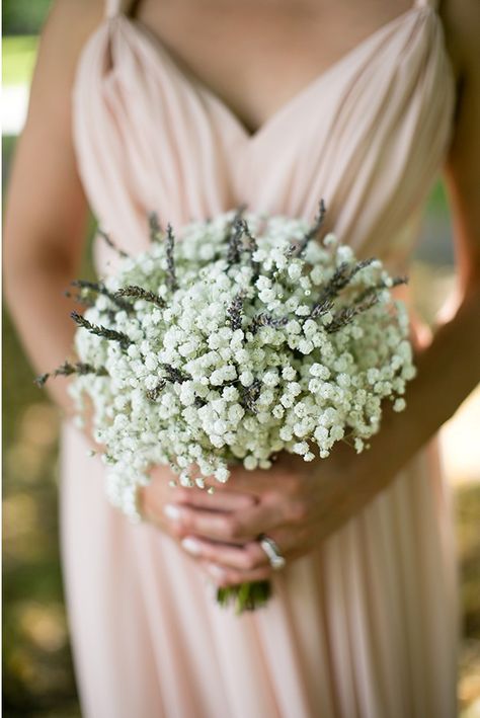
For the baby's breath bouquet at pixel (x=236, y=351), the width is 0.277 m.
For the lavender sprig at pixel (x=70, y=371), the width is 0.010 m.
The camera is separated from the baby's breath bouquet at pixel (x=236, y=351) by 0.854 m.
